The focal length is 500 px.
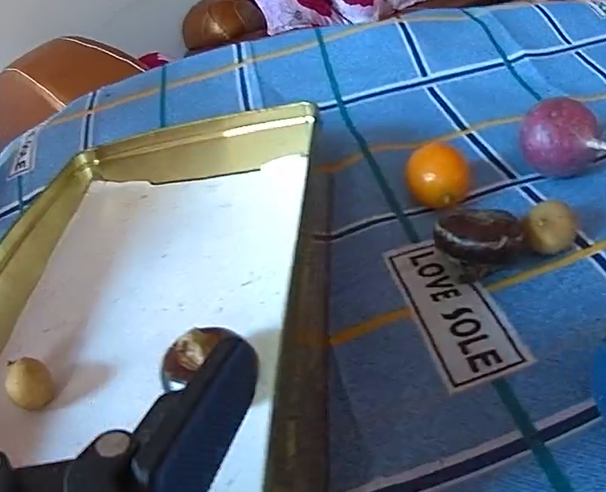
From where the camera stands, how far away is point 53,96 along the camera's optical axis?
1.140 m

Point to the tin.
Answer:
[307,305]

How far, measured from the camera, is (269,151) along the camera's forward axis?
33.9 centimetres

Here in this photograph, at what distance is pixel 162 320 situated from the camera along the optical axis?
0.243 m

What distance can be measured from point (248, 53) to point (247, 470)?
37.4 cm

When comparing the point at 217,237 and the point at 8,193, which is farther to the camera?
the point at 8,193

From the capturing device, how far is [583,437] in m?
0.140

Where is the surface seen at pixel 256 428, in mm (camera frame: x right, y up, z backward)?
(-20, -67, -175)

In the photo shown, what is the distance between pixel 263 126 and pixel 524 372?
23.4 cm

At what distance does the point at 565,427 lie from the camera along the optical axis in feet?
0.477

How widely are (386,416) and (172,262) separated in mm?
162

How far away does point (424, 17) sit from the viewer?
1.375 ft

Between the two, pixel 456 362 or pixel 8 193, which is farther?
pixel 8 193

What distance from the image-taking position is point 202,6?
7.959ft

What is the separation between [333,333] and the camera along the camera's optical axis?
216mm

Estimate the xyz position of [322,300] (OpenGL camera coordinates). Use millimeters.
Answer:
(8, -24, -219)

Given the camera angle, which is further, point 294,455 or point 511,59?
point 511,59

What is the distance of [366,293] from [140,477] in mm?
168
